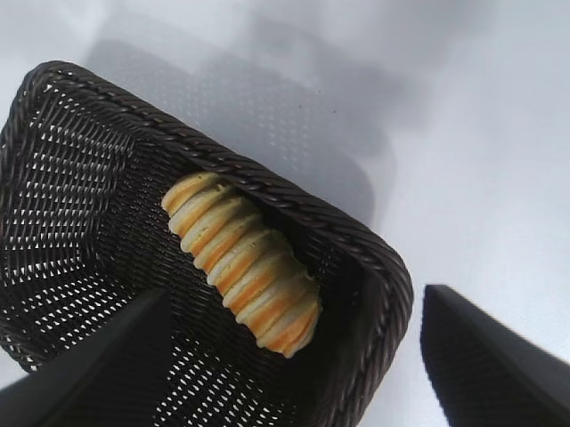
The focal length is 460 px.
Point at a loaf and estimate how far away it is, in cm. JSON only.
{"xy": [246, 258], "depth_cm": 29.1}
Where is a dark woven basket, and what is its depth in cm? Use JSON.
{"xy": [92, 156], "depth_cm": 35.3}
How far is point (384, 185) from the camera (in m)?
0.315
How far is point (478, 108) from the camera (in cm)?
30.1
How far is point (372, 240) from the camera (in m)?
0.219
